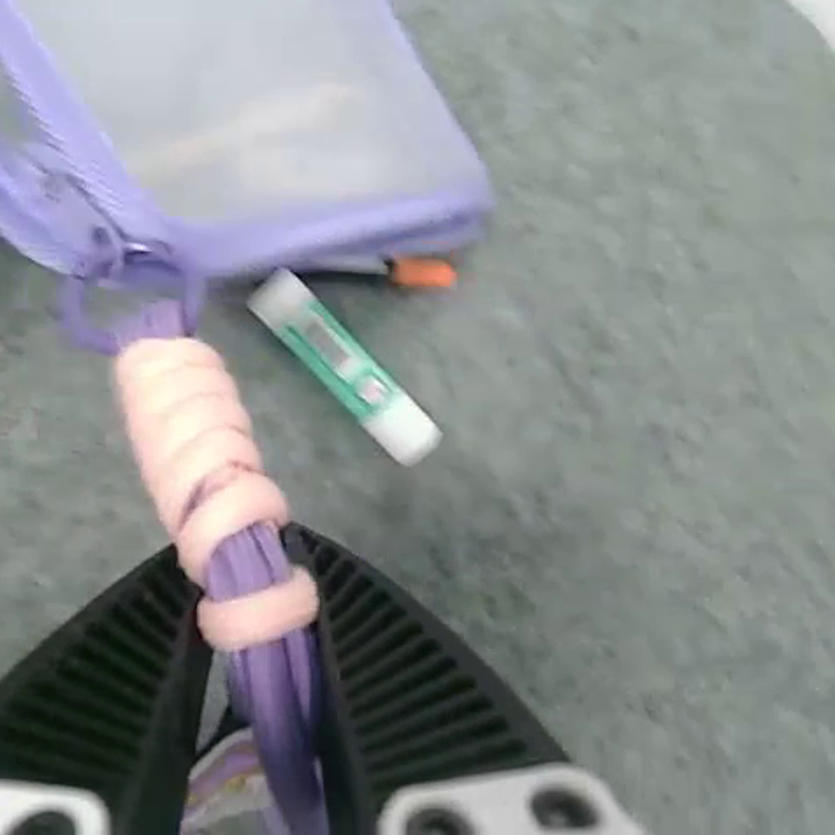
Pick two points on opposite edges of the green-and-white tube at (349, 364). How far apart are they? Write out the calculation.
Actual size ≈ 1.8 cm
Endpoints: (327, 386), (364, 351)
Size in pixels = sqrt((364 - 327)^2 + (386 - 351)^2) = 51 px
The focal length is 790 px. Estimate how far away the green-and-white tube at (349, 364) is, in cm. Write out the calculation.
Distance = focal length * actual size / size in pixels = 790 * 1.8 / 51 = 27.9 cm
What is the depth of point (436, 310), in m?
0.315
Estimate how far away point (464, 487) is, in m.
0.305
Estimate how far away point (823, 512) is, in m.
0.364
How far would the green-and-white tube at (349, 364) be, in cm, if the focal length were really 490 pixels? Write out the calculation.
Distance = focal length * actual size / size in pixels = 490 * 1.8 / 51 = 17.3 cm
